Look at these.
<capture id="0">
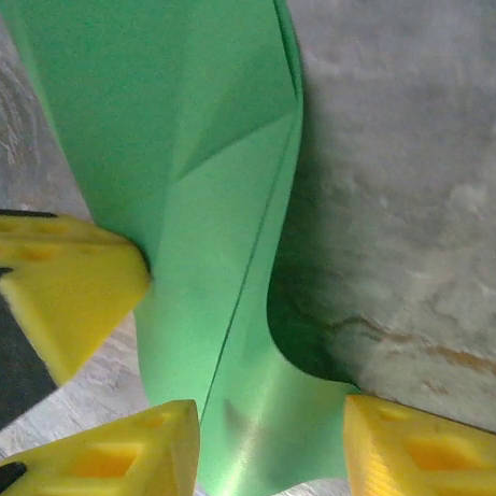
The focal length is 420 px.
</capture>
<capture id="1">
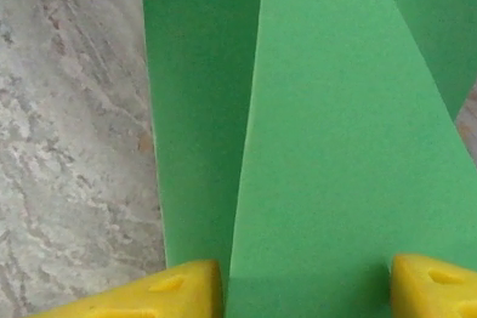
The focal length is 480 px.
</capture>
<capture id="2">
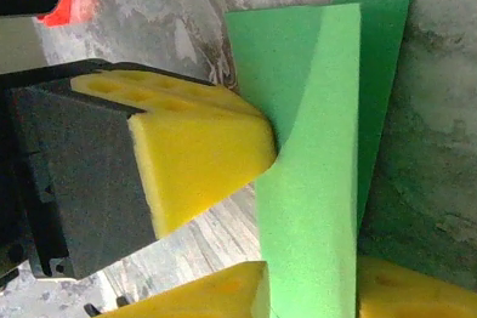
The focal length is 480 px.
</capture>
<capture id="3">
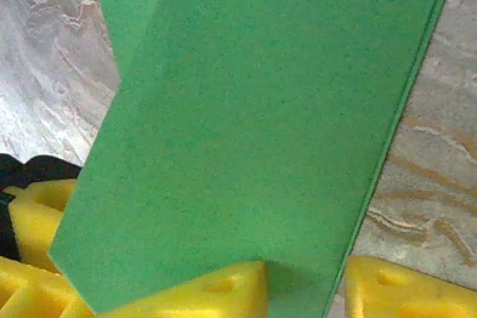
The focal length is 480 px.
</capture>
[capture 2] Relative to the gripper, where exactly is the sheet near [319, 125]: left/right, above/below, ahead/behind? right 0.3 centimeters; up 1.7 centimeters; forward 3.4 centimeters
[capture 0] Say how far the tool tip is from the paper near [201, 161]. approx. 6.0 centimeters
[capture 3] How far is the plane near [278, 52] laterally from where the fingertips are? left 0.5 centimeters
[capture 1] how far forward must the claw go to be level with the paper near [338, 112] approx. 0.6 centimeters
